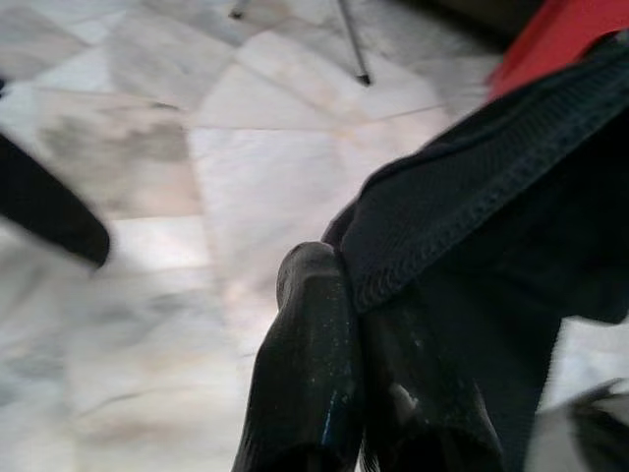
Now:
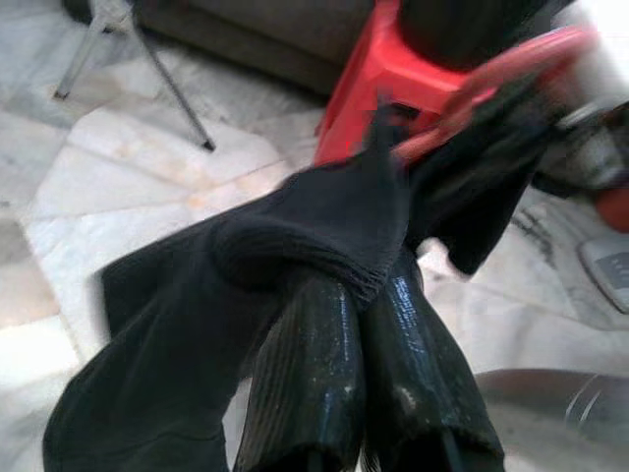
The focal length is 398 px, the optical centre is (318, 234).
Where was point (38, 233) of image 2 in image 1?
[197, 139]
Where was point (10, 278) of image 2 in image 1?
[169, 175]
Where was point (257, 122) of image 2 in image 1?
[420, 61]
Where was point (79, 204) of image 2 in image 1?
[235, 118]
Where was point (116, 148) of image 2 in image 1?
[276, 71]
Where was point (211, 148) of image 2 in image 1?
[369, 83]
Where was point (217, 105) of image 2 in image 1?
[382, 39]
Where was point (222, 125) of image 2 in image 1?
[383, 60]
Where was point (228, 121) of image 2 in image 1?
[389, 57]
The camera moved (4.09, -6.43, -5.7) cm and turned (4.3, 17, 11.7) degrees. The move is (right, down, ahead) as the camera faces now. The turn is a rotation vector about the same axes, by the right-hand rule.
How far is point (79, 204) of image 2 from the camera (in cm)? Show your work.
In image 1: (235, 118)
Lens distortion: small
Corrected for the turn = (235, 118) rotated by (-4.3, -17, -11.7) degrees = (81, 172)
Parallax in y = 172 − 204 = -32 px
Pixels from centre = 172 − 234 = -62 px
Depth = (focal length × move down − pixels from centre × move ahead) ÷ parallax = (398 × (-6.43) − (-62) × (-5.7)) ÷ (-32) = (-2559.14 − 353.4) ÷ (-32) = -2912.54 ÷ (-32) = 91.0 cm
